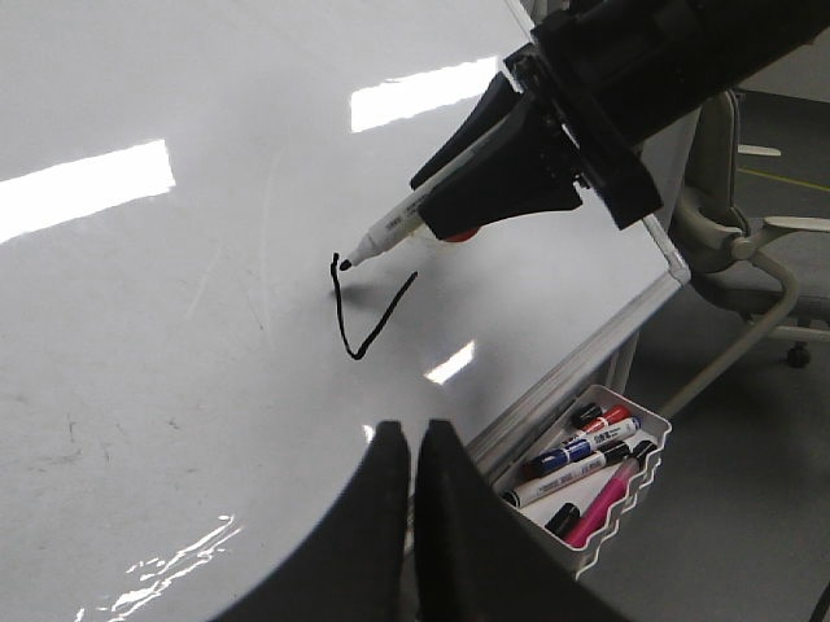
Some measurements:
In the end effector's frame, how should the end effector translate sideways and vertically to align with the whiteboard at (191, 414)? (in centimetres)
The gripper should go 9 cm to the left and 7 cm down.

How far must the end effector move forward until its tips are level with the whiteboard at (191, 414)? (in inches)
Something like 5 in.

